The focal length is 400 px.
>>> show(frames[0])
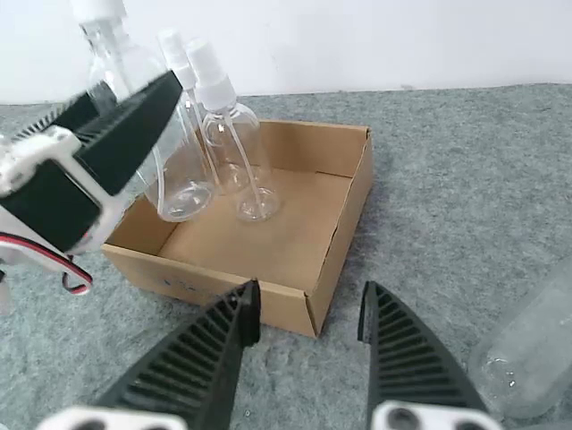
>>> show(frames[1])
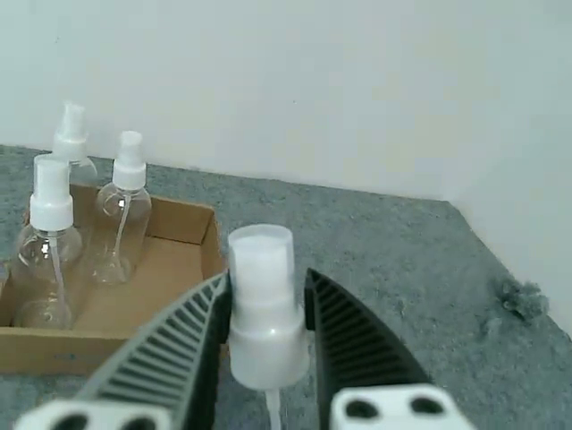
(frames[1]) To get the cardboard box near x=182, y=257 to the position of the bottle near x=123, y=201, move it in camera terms 1 in to the left, 2 in up and 3 in back.
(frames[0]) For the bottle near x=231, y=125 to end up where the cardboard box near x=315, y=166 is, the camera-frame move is 3 in to the right, 1 in down and 3 in forward.
